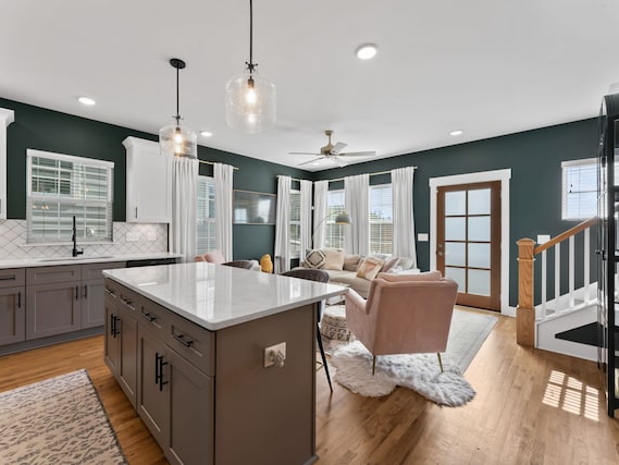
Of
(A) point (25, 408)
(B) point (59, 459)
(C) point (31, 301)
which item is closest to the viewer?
(B) point (59, 459)

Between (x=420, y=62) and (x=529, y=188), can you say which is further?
(x=529, y=188)

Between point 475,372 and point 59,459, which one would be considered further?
point 475,372

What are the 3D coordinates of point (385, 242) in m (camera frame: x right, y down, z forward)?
(1.56, 0.20, 6.14)

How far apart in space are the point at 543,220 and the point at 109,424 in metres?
5.51

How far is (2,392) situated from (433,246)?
228 inches

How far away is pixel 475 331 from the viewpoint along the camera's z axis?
3.85 m

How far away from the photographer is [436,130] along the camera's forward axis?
14.6 feet

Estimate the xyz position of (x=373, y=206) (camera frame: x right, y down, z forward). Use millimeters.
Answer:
(1346, -558, 6308)

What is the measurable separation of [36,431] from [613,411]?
152 inches

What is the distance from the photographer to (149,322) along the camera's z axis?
1.62 meters

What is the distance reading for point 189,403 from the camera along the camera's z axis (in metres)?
1.30

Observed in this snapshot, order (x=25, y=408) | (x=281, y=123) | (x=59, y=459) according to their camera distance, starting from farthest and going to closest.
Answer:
(x=281, y=123), (x=25, y=408), (x=59, y=459)

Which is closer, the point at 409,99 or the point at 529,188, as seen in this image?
the point at 409,99

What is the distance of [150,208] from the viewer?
4200 millimetres

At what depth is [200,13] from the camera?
199 cm

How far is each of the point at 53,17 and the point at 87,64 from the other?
1.98 ft

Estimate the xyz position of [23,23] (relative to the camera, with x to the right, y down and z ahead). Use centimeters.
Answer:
(-211, -154, 204)

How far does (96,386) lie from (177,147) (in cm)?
211

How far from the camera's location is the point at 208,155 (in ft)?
17.2

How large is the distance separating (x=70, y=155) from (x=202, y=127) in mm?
1756

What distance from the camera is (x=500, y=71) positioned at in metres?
2.82

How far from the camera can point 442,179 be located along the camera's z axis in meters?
5.33
